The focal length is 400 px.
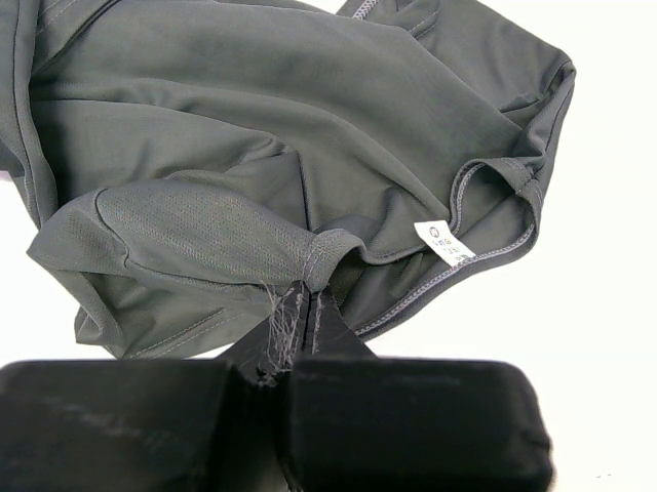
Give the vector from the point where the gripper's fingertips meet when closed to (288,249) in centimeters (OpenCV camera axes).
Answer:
(-1.1, -1.7, 2.3)

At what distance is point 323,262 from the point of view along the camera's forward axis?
14.5 centimetres

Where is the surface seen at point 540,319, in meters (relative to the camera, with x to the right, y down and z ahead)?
(0.145, 0.048, 0.274)

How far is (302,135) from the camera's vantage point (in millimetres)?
255

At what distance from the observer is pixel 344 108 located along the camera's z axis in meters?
0.259

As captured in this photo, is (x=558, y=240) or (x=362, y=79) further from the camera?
(x=558, y=240)

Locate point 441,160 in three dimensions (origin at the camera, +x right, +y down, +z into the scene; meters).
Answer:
(0.075, -0.059, 0.265)

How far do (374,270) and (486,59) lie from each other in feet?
0.595

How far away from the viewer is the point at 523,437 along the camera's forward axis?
0.100 feet

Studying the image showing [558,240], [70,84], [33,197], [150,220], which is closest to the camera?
[150,220]

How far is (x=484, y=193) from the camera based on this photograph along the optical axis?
0.854ft

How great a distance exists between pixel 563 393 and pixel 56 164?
0.349m

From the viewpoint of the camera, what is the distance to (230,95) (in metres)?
0.247

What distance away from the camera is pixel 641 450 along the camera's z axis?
0.893ft

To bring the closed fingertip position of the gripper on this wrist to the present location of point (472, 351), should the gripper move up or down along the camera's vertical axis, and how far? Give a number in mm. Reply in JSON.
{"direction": "down", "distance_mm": 50}

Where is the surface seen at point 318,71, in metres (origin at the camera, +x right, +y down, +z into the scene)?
(-0.006, -0.111, 0.248)

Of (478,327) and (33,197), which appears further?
(478,327)

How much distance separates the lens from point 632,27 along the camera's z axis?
31.9 cm

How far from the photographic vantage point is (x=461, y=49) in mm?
282

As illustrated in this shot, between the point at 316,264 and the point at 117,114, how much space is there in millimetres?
172

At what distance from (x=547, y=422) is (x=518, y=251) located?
5.12 inches

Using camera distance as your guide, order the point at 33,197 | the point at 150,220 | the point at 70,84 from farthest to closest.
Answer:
the point at 70,84
the point at 33,197
the point at 150,220

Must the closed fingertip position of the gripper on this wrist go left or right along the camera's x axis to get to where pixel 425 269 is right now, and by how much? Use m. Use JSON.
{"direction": "right", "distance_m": 0.058}

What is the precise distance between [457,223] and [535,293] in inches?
3.27

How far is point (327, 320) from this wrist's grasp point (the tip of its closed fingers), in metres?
0.045

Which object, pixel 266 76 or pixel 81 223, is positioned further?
pixel 266 76

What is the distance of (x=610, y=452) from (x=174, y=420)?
33.5 cm
